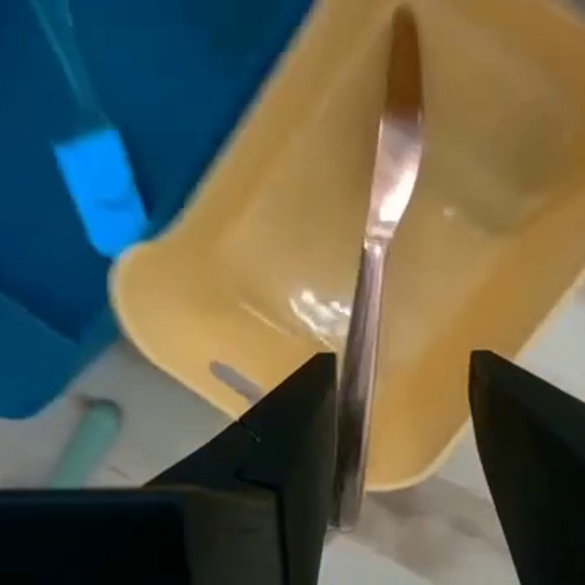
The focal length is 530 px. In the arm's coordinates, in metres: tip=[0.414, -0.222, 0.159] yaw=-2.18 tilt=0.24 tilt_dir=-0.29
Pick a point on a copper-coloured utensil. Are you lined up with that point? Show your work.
Copper-coloured utensil: at (374, 278)
Where the gripper would land: (408, 283)
Error right in the image ~ -0.014 m
Error up in the image ~ 0.009 m
Image right, in the arm's axes = (cos(yaw), sin(yaw)) = (cos(-2.18), sin(-2.18)) = (-0.572, -0.820)
Image up, in the arm's axes = (-sin(yaw), cos(yaw)) = (0.820, -0.572)
Move = error right * image right + error up * image up = -0.014 * (-0.572, -0.820) + 0.009 * (0.820, -0.572) = (0.015, 0.006) m
New position = tip + move = (0.414, -0.222) + (0.015, 0.006) = (0.429, -0.216) m
Length of the move = sqrt(0.015**2 + 0.006**2) = 0.016 m
Lined up (within 0.02 m)? 0.016 < 0.02, so yes
